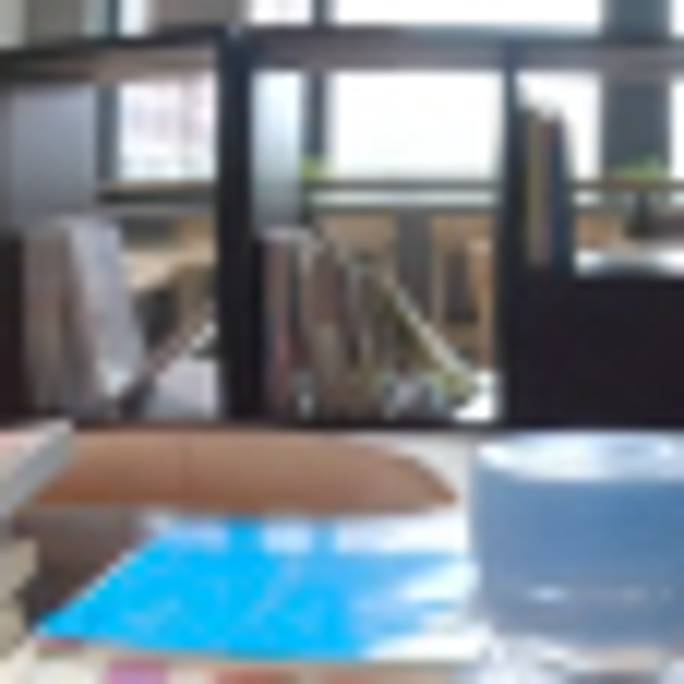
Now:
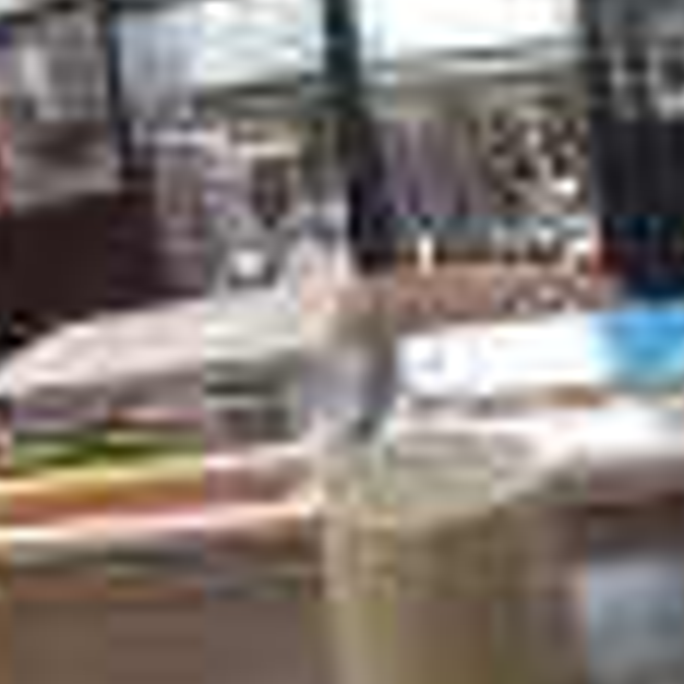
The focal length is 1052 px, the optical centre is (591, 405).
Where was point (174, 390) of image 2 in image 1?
out of view
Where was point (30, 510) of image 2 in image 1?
out of view
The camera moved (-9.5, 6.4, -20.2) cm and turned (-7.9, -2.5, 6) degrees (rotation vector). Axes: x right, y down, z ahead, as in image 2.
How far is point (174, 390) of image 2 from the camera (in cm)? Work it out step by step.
Match in image 1: out of view, so can't triangulate
Estimated depth ≈ 56.3 cm
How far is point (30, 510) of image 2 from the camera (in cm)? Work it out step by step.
Match in image 1: out of view, so can't triangulate
Estimated depth ≈ 52.3 cm
